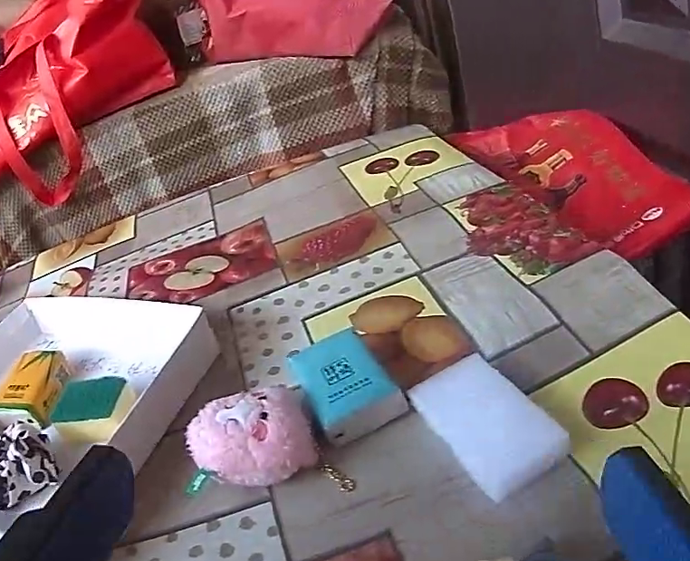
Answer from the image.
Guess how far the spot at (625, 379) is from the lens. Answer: Approx. 12 inches
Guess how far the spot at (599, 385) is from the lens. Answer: Approx. 12 inches
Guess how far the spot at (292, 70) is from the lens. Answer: Approx. 29 inches
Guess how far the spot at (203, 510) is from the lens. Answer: Approx. 12 inches
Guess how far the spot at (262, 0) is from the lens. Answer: Approx. 27 inches
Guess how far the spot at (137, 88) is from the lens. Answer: Approx. 30 inches
